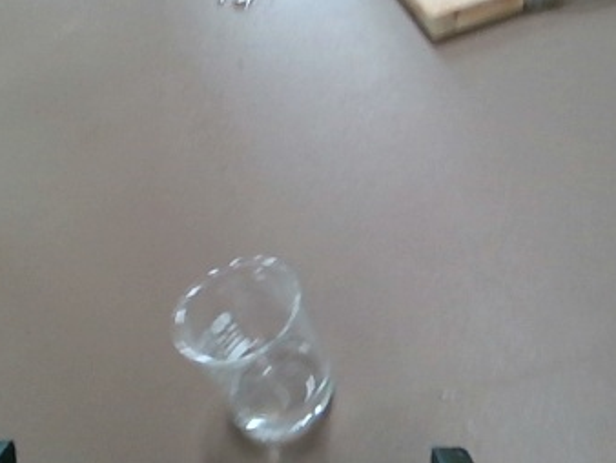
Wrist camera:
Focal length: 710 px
how far till the fingertips are even with the cup @ (285, 378)
~10.9 cm

For alignment with the cup @ (285, 378), what lateral step should the arm take?
right by 1.5 cm

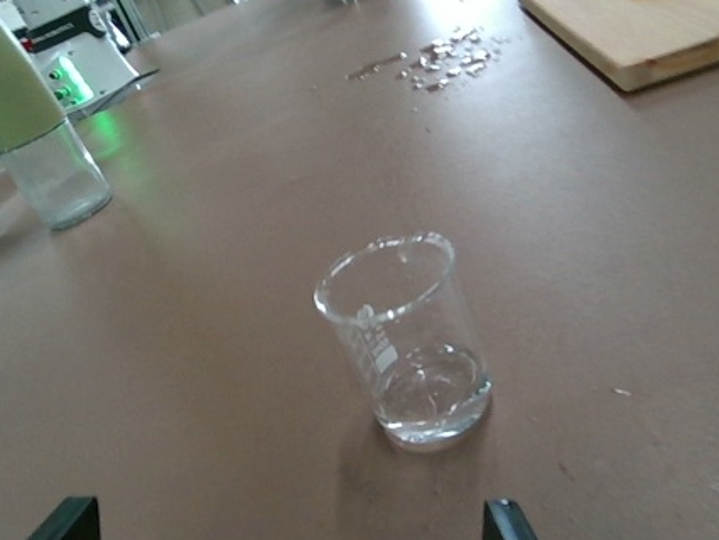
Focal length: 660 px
how far till the fingertips are even with the cup @ (431, 373)
~6.4 cm

For alignment with the cup @ (431, 373), what lateral step should the arm take?
right by 4.3 cm

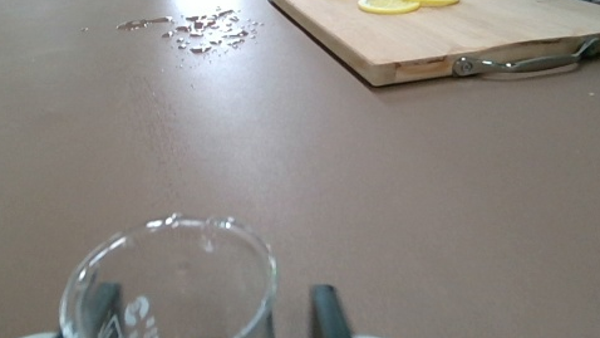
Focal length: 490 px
For alignment with the cup @ (166, 305), what lateral step should the arm take?
left by 1.6 cm

